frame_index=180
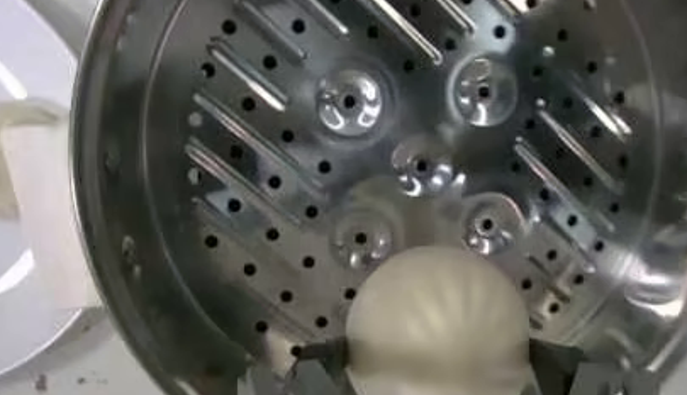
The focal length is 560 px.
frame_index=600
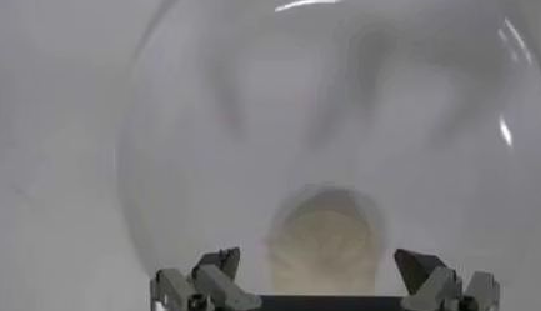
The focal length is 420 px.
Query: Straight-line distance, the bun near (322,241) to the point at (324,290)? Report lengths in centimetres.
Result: 3.6 cm.
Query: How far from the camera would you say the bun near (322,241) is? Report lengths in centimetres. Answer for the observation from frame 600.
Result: 31.1 cm.
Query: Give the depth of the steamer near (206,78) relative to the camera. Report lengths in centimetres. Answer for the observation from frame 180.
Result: 29.1 cm.
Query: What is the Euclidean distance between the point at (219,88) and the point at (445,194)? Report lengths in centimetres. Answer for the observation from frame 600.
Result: 19.0 cm.
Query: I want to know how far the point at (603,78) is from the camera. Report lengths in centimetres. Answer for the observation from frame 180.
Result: 30.4 cm.
